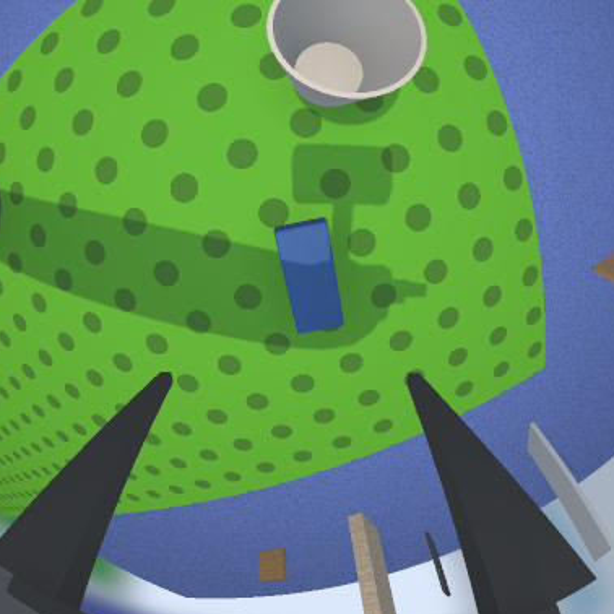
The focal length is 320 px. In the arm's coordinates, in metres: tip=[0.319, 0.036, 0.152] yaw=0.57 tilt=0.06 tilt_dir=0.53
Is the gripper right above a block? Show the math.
Block: at (309, 275)
Where the gripper would land: (286, 276)
Gap right in the image ~ 0.017 m
Gap up in the image ~ 0.000 m
Image right, in the arm's axes = (cos(yaw), sin(yaw)) = (cos(0.57), sin(0.57)) = (0.842, 0.540)
Image up, in the arm's axes = (-sin(yaw), cos(yaw)) = (-0.540, 0.842)
Move = gap right * image right + gap up * image up = 0.017 * (0.842, 0.540) + 0.000 * (-0.540, 0.842) = (0.014, 0.009) m
Target = tip + move = (0.319, 0.036) + (0.014, 0.009) = (0.333, 0.045) m
Distance to move = sqrt(0.014**2 + 0.009**2) = 0.017 m
Lined up (within 0.02 m)? 0.017 < 0.02, so yes
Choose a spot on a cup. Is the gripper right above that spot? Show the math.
Cup: at (346, 46)
Where the gripper would land: (286, 276)
Gap right in the image ~ 0.046 m
Gap up in the image ~ 0.185 m
Image right, in the arm's axes = (cos(yaw), sin(yaw)) = (cos(0.57), sin(0.57)) = (0.842, 0.540)
Image up, in the arm's axes = (-sin(yaw), cos(yaw)) = (-0.540, 0.842)
Move = gap right * image right + gap up * image up = 0.046 * (0.842, 0.540) + 0.185 * (-0.540, 0.842) = (-0.061, 0.181) m
Target = tip + move = (0.319, 0.036) + (-0.061, 0.181) = (0.258, 0.217) m
Distance to move = sqrt((-0.061)**2 + 0.181**2) = 0.191 m
Lined up (within 0.02 m)? 0.191 >= 0.02, so no
